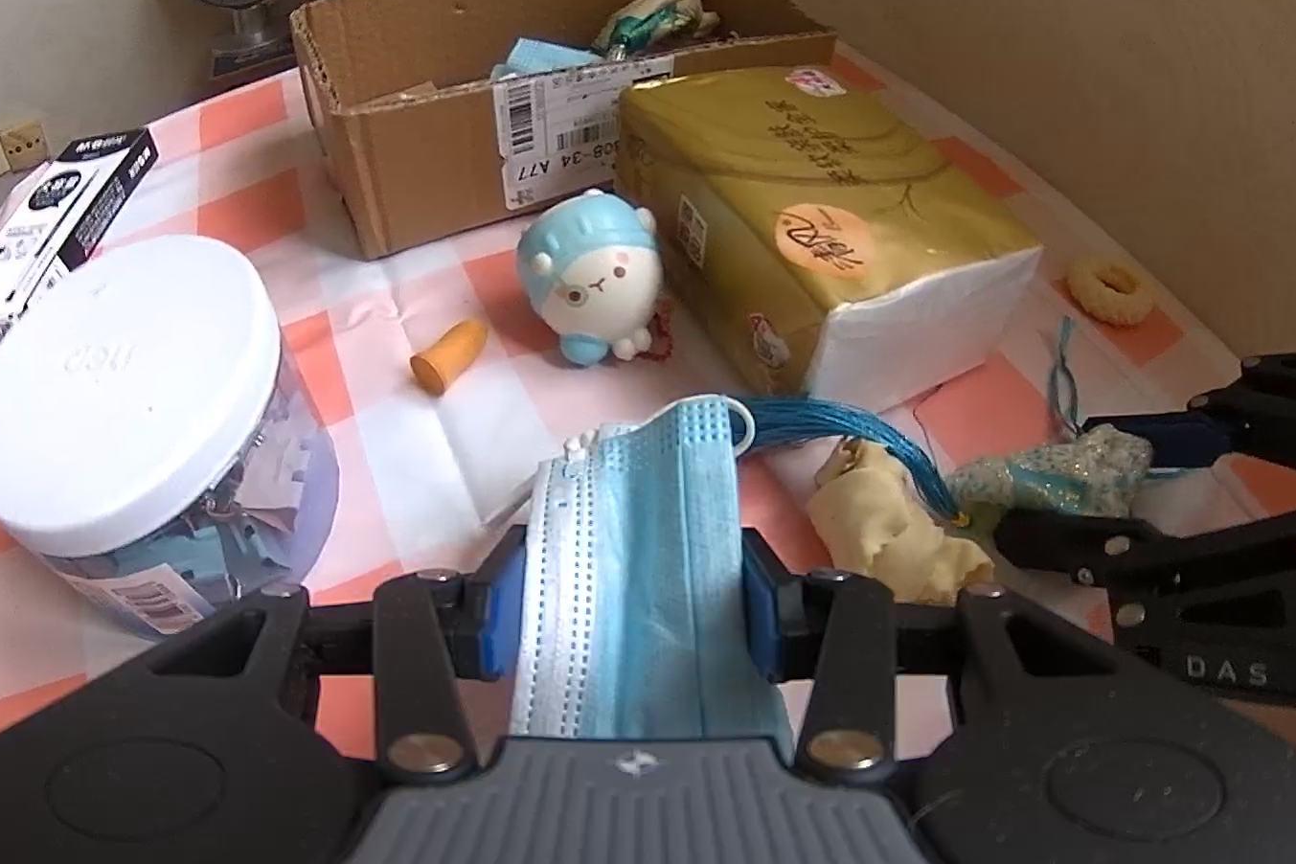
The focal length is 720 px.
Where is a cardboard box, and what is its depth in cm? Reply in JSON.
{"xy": [491, 152], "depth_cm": 25.8}
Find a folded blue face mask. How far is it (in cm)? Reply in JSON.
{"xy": [645, 535], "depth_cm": 13.8}
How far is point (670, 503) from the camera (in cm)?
14.0
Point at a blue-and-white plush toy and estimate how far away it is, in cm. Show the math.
Pixel: (592, 282)
Opposite edges: (576, 196), (605, 360)
Size in pixels = √((605 - 576)² + (360 - 196)²) = 167 px
Real size ≈ 5.4 cm
Distance = focal length × real size / size in pixels = 720 × 5.4 / 167 = 23.3 cm
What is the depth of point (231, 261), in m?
0.168
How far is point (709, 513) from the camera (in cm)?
13.6
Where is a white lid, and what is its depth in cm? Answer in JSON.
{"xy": [127, 392], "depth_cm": 13.8}
